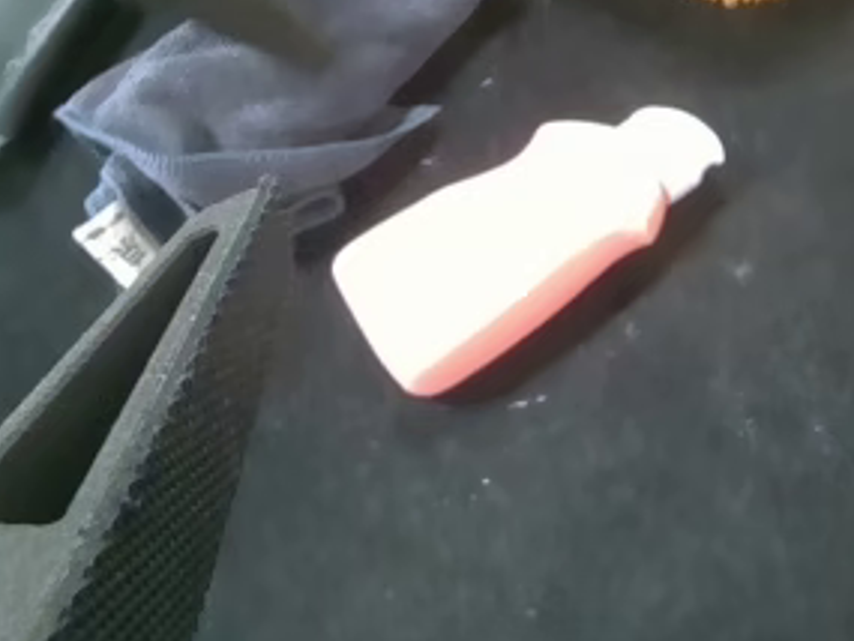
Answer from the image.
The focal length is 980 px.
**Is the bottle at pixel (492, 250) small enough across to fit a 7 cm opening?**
yep

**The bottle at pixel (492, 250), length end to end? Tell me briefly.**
I make the bottle at pixel (492, 250) about 11.5 cm.

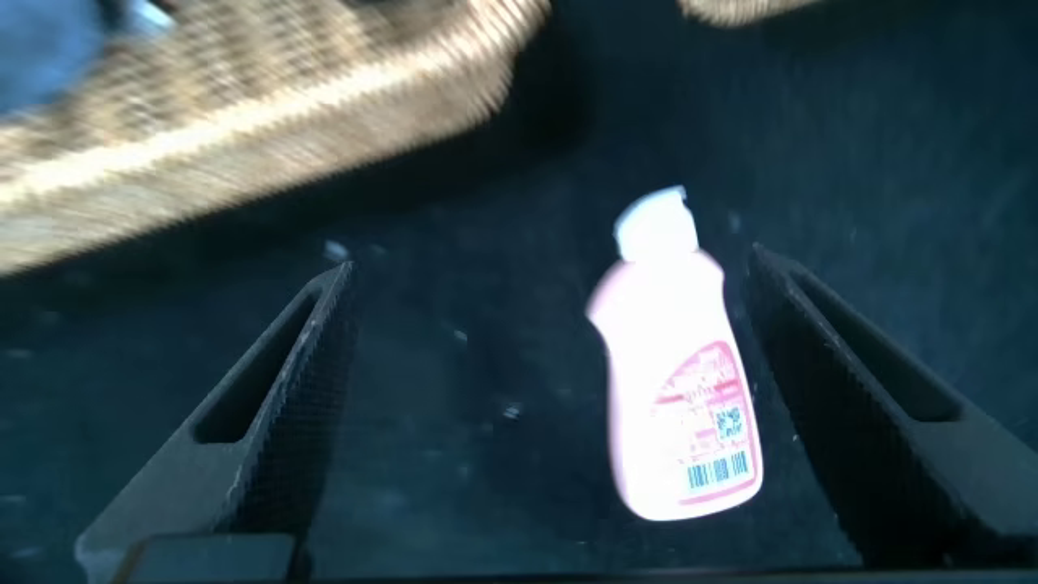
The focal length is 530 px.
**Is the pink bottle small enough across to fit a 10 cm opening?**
yep

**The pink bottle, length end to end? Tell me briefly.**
I make the pink bottle about 11.4 cm.

